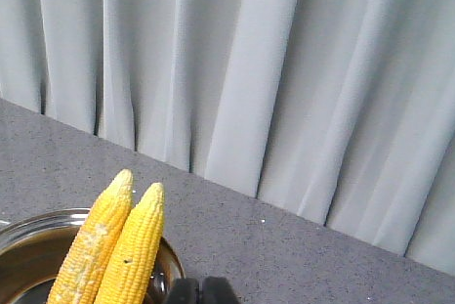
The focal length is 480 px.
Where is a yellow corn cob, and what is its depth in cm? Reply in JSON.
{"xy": [79, 277], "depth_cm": 51.8}
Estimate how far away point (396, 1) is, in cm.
57.2
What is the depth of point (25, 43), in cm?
89.5
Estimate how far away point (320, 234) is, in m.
0.776
